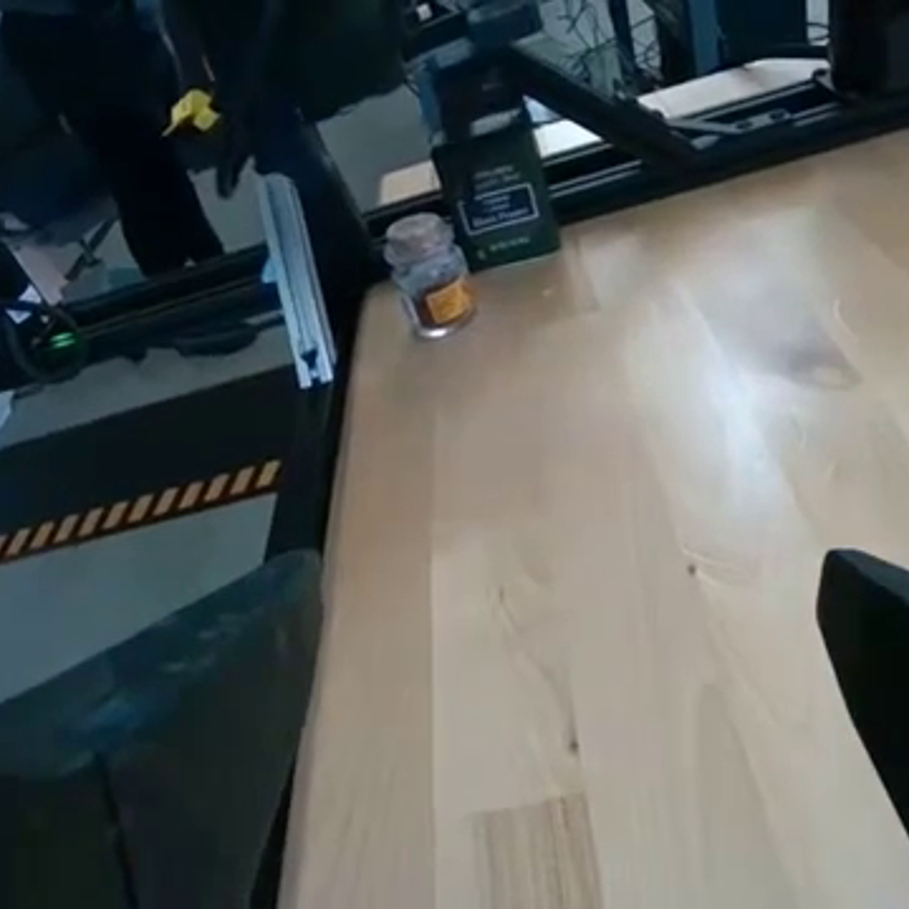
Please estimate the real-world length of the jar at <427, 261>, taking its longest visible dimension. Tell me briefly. 63 mm end to end.
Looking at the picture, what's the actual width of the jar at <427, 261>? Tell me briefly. My estimate is 37 mm.
